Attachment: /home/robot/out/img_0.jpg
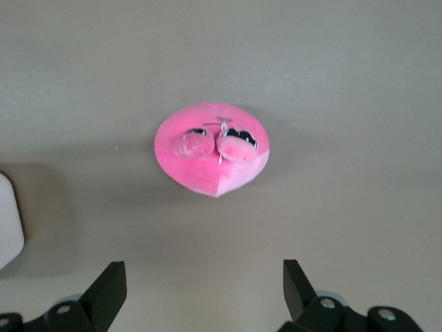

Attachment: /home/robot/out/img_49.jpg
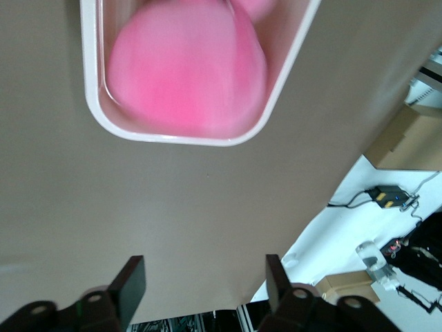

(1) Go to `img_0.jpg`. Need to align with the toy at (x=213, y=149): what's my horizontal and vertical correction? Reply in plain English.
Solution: 0.0 centimetres to the right and 6.1 centimetres up to line up with the toy at (x=213, y=149).
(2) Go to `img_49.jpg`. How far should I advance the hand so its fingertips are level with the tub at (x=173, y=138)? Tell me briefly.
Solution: Looks like 20.3 centimetres.
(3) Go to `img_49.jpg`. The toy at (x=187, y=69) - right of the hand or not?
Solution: No
